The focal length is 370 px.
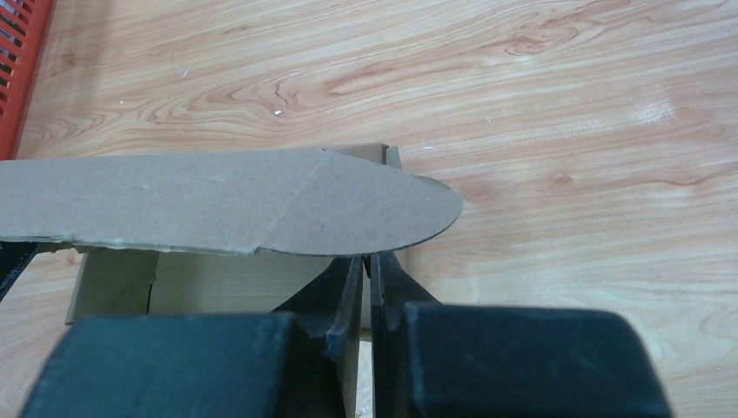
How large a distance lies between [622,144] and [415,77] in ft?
0.440

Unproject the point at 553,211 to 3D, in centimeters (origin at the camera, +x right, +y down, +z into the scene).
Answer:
(10.7, 0.2, 21.0)

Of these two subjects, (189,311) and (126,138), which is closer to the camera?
(189,311)

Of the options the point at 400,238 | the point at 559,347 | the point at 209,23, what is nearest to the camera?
the point at 559,347

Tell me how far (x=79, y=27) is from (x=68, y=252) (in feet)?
0.799

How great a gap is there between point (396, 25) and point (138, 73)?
0.763 feet

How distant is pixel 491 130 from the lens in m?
0.235

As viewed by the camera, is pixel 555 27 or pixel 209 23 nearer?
pixel 555 27

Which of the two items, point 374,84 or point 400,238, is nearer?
point 400,238

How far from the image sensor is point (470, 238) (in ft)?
0.709

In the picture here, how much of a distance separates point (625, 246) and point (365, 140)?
16.3 centimetres

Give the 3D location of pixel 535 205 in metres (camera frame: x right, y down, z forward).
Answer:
(0.098, -0.001, 0.213)

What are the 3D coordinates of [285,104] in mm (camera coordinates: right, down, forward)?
(-60, -76, 280)

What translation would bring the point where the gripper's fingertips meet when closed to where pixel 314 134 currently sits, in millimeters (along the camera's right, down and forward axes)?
(-30, -69, 116)

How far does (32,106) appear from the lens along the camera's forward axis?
352 mm

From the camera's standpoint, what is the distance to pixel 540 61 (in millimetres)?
242

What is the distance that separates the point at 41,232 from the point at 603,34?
0.302 metres

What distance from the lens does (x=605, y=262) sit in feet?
0.641

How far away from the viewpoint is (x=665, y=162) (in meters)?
0.204

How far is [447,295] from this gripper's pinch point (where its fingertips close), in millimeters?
85

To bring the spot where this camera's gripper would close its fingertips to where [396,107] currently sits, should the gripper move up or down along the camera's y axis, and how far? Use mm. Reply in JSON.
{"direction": "up", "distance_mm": 86}

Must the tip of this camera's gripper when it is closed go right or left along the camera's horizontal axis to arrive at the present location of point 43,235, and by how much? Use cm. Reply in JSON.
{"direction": "left", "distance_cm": 8.5}

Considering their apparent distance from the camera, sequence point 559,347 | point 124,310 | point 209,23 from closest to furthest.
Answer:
1. point 559,347
2. point 124,310
3. point 209,23

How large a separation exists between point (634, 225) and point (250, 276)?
0.743ft

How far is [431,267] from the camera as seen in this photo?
0.709 feet

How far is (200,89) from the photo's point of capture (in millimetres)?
307

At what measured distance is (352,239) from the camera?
9.4 cm
